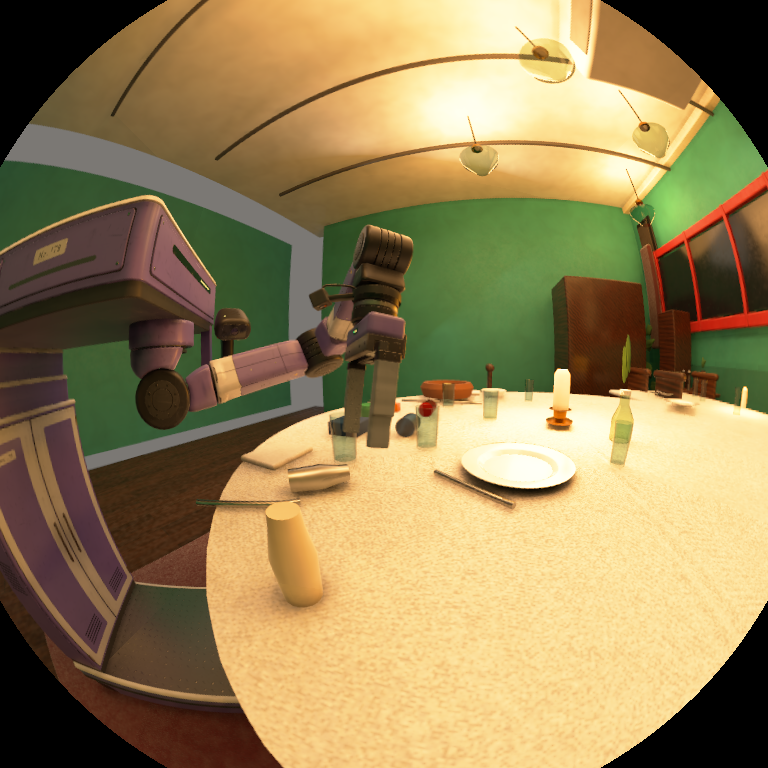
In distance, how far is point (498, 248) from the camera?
3.61 metres

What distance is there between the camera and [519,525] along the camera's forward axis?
363 mm

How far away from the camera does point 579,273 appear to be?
3157 millimetres

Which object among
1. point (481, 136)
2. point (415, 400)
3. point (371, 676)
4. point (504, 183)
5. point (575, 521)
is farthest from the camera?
point (504, 183)

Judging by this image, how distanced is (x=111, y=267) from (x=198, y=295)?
0.29 m

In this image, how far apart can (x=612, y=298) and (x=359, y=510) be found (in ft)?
12.27

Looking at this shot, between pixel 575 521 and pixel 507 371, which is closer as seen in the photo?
pixel 575 521

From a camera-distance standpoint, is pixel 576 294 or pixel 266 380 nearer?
pixel 266 380

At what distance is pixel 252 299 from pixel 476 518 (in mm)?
5418

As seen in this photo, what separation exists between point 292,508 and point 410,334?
4213 millimetres

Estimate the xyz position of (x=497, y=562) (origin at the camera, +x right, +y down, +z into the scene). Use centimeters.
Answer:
(15.7, 24.7, 28.7)

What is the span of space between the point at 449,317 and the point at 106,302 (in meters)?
4.21

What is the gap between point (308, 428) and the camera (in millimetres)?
1035

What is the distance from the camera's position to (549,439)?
0.78 meters

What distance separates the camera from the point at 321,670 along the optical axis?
137mm

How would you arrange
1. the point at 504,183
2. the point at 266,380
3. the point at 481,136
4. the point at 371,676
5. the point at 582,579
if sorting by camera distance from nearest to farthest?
1. the point at 371,676
2. the point at 582,579
3. the point at 266,380
4. the point at 481,136
5. the point at 504,183

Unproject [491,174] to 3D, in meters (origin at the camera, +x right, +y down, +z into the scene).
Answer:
(1.593, -3.105, 2.849)

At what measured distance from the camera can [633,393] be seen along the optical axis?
161.2cm

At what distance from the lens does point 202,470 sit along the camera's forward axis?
2.12 meters

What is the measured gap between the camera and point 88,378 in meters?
1.85

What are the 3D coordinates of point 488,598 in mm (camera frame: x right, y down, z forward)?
(124, 254, 225)

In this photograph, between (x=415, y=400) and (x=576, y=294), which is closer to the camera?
(x=415, y=400)

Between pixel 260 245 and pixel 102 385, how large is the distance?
4.04m
